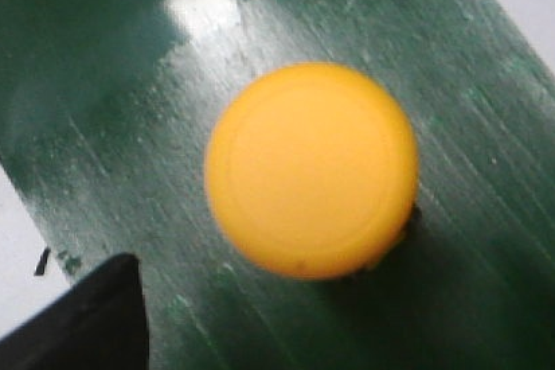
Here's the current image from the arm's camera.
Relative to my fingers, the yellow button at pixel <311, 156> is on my left.
